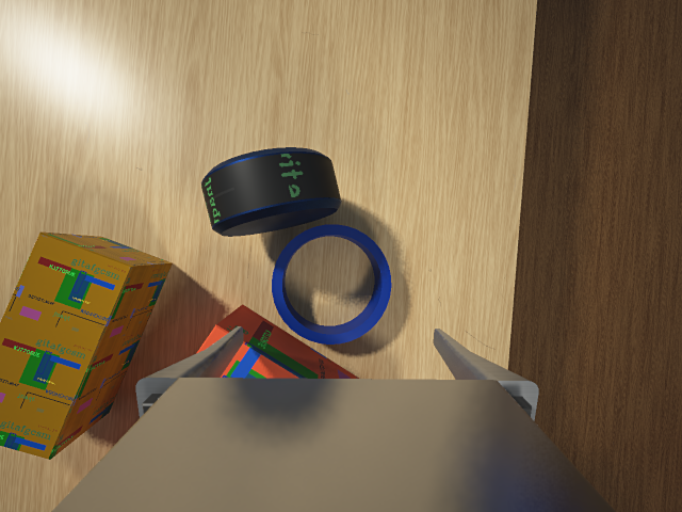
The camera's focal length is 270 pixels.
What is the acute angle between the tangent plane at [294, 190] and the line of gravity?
71°
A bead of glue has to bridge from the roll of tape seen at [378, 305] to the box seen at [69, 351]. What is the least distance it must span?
0.080 metres
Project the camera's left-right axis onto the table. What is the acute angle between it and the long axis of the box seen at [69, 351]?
68°
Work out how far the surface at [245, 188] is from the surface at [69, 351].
0.147 metres
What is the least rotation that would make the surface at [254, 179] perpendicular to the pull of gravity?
8°
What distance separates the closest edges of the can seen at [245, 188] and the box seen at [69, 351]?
0.051 metres
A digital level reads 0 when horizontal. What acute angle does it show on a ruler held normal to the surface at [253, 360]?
90°
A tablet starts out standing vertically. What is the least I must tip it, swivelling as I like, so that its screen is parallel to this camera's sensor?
83°
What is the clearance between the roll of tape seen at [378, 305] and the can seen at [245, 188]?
0.006 metres
